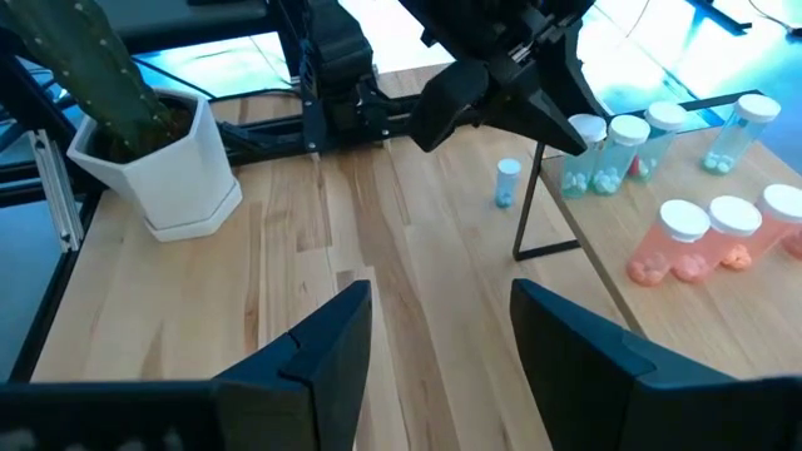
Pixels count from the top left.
**Depth check: which is nearer the camera, the cap near 736,218 or the white-capped blue bottle near 758,108?**
The cap is the nearer one.

**The white-capped blue bottle near 758,108: how wide?**
Just about 2.6 cm.

